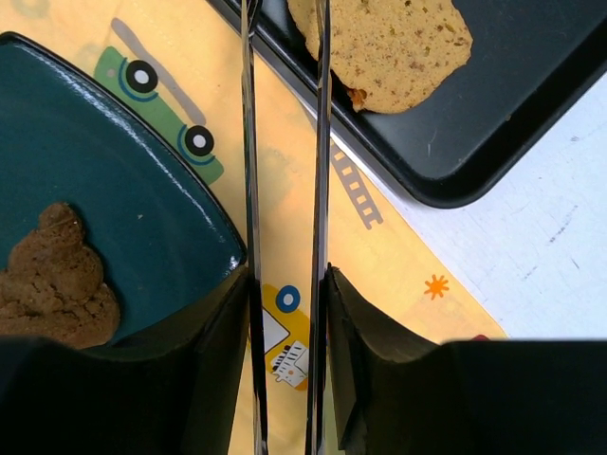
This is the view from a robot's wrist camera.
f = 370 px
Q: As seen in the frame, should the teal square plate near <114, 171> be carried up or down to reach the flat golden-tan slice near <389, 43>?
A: up
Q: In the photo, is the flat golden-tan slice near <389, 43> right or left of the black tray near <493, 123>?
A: left
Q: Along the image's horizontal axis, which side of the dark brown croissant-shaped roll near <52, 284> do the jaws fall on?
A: right
